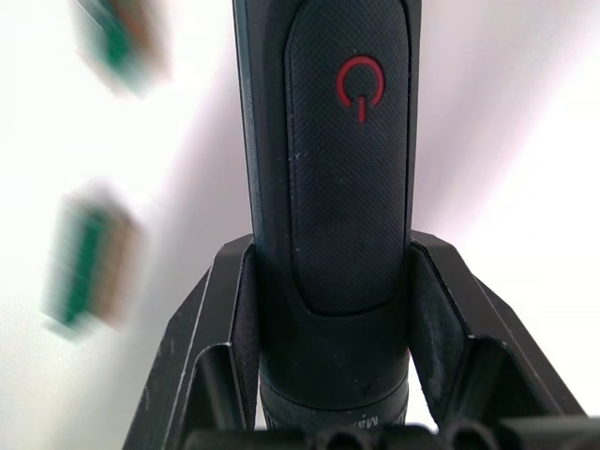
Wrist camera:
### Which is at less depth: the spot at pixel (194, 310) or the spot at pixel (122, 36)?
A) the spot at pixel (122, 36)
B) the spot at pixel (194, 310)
B

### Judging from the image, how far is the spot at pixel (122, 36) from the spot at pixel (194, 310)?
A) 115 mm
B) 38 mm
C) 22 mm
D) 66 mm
A

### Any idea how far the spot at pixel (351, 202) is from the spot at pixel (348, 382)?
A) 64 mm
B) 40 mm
B

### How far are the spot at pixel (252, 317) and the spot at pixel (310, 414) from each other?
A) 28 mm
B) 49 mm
A

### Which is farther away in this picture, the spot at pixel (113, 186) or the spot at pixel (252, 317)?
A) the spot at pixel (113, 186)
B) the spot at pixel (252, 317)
A

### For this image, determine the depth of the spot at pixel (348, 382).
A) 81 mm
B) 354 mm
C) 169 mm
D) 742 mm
A

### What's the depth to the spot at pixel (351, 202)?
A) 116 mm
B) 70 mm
B

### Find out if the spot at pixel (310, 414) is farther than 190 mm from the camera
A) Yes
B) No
B

